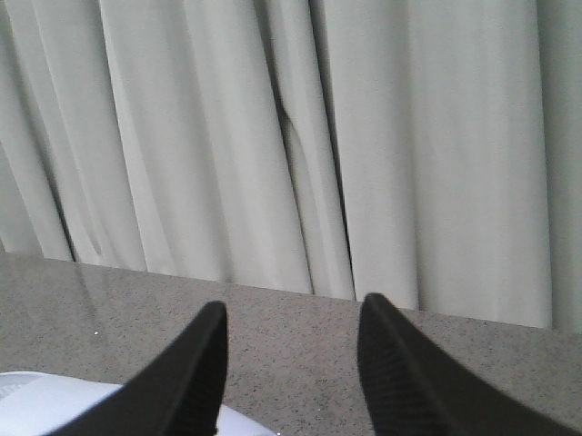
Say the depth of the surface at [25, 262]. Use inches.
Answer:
About 42.3 in from the camera.
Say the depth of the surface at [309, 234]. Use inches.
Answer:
About 28.1 in from the camera.
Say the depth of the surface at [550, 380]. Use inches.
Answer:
About 19.3 in from the camera.
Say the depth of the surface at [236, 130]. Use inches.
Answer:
About 27.7 in from the camera.
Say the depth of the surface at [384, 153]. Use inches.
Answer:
About 23.7 in from the camera.
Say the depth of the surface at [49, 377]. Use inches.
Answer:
About 14.0 in from the camera.
